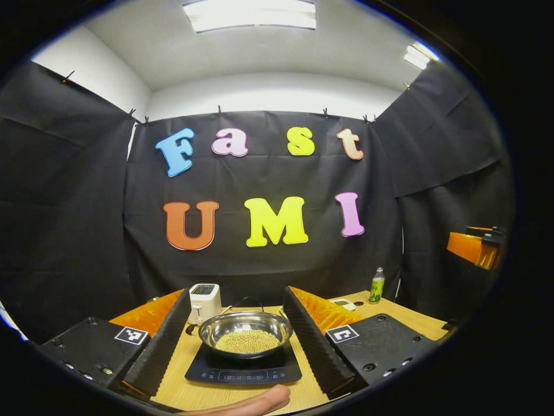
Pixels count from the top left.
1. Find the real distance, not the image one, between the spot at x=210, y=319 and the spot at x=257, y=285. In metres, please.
Somewhere around 0.472 metres.
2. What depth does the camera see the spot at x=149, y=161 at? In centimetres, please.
Depth: 90.2 centimetres.
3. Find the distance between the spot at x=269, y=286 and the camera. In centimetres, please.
It's about 88.5 centimetres away.
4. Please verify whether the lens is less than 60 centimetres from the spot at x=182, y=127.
no
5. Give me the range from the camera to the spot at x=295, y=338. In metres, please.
That's 0.470 metres.
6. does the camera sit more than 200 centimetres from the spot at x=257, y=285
no
